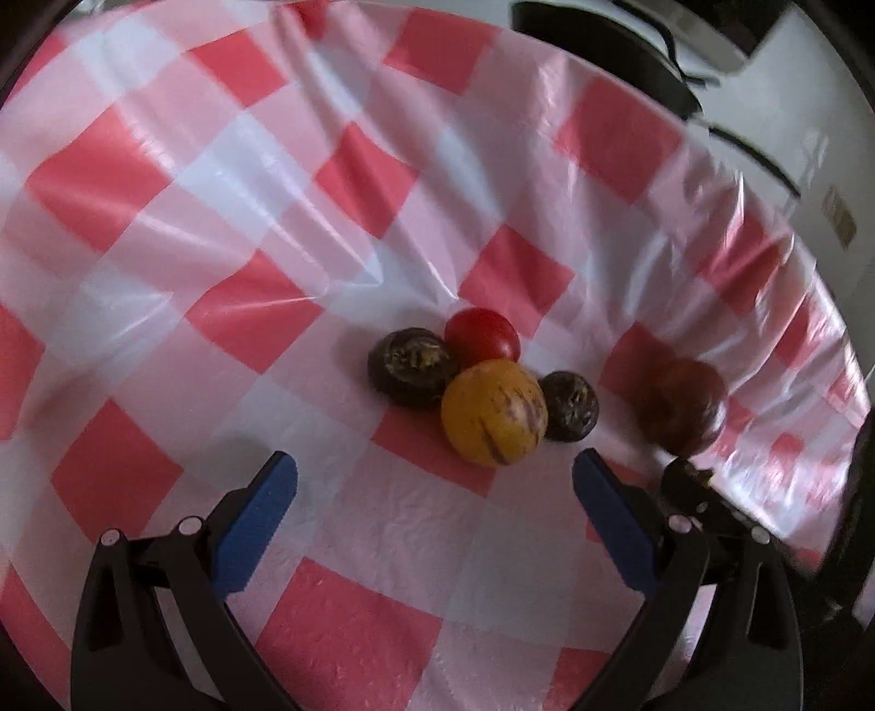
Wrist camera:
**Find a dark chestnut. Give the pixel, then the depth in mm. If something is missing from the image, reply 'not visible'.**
[413, 368], 145 millimetres

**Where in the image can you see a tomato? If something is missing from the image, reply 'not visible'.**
[482, 337]

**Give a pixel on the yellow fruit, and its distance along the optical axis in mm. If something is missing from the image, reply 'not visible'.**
[493, 412], 120 millimetres

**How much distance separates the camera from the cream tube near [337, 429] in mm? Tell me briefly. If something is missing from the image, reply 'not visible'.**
not visible

